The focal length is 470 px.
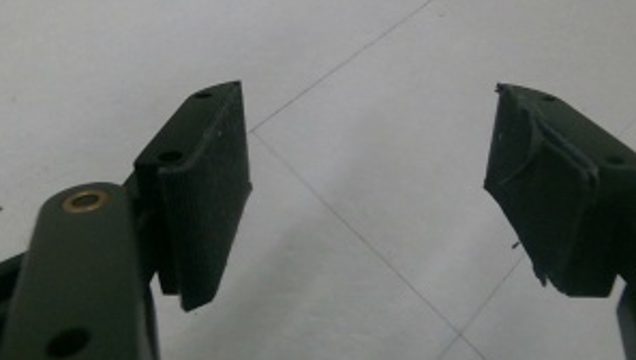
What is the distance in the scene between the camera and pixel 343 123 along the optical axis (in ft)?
0.542

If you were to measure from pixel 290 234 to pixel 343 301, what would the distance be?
0.026 metres

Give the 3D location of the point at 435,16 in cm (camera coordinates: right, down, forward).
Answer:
(4.9, -6.8, 18.9)

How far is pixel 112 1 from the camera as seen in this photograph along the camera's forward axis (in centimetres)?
18.6

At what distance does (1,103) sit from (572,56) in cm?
21.4

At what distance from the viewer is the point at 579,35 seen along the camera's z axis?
0.187 m

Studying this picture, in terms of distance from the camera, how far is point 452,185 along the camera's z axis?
0.511ft

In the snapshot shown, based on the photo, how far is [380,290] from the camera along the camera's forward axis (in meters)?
0.140

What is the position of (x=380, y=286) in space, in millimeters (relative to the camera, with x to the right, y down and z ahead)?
(19, 32, 141)

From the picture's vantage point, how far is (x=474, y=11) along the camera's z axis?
7.50 inches

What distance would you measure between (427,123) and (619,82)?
83 millimetres

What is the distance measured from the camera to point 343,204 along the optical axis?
152 mm

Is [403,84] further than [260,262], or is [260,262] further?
[403,84]

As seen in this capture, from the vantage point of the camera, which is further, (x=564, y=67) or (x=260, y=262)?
(x=564, y=67)

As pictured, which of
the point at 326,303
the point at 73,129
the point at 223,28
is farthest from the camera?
the point at 223,28

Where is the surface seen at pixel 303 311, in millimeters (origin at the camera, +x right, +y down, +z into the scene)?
(-4, 38, 137)

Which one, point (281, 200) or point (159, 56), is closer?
point (281, 200)

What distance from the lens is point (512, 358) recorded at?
133 mm

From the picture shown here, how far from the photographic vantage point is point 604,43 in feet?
0.608

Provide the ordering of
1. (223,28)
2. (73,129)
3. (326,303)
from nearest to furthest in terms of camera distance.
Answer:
(326,303), (73,129), (223,28)

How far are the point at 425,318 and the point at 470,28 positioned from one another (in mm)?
118

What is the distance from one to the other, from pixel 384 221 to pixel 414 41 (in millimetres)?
78
